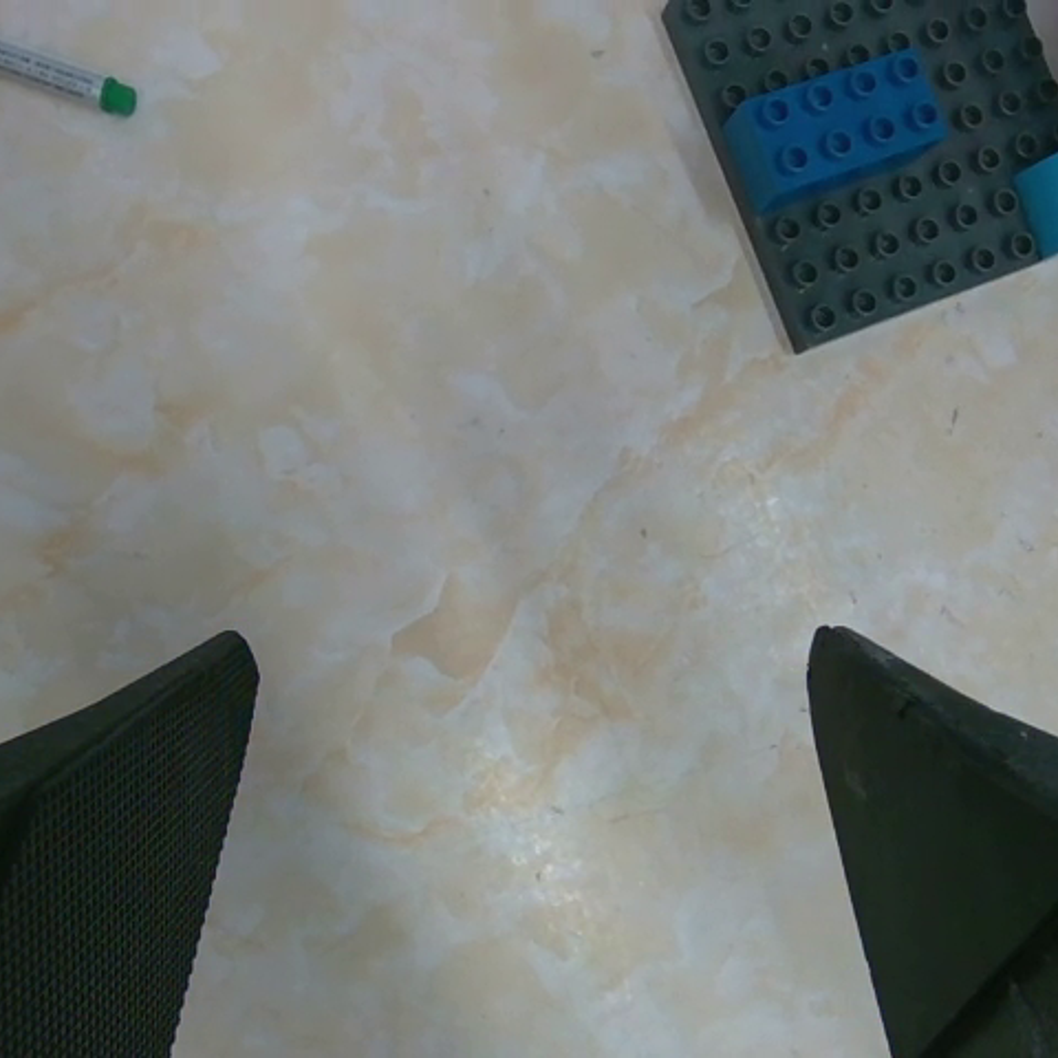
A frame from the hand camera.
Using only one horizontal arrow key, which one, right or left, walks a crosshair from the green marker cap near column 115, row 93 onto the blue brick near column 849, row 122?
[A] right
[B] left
A
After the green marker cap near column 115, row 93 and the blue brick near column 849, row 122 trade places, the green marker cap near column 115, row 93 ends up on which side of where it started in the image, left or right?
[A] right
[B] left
A
